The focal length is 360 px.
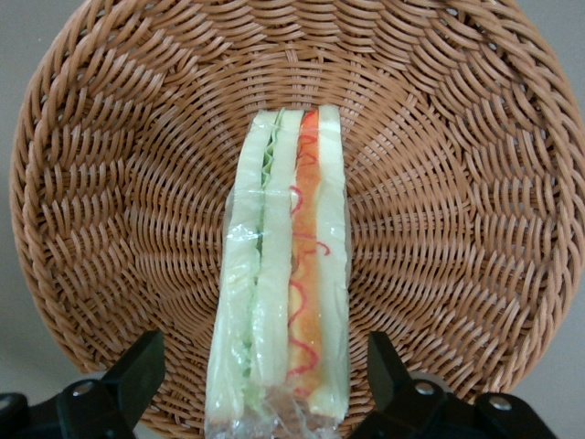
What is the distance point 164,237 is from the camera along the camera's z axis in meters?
0.229

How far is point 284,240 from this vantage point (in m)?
0.141

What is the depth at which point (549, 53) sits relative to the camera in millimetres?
149

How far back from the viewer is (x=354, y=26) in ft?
0.586

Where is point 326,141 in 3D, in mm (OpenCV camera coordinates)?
(16, -41, 173)

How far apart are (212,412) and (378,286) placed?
144mm

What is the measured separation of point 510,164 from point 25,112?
9.60 inches

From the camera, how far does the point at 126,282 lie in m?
0.235

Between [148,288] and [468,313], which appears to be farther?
[148,288]

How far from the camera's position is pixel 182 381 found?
23.7 centimetres

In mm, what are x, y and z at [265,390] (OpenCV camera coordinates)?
(-10, 54, 115)

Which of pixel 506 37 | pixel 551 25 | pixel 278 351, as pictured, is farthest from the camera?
pixel 551 25

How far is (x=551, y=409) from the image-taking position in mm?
261

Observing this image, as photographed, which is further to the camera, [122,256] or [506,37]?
[122,256]

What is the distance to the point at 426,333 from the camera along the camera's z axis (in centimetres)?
23.1

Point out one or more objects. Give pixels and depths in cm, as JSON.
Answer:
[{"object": "basket", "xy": [439, 183], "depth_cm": 21.0}, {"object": "sandwich", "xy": [284, 275], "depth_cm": 13.3}]

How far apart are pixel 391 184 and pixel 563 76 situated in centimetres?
9.3

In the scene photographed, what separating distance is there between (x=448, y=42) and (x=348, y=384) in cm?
15.9
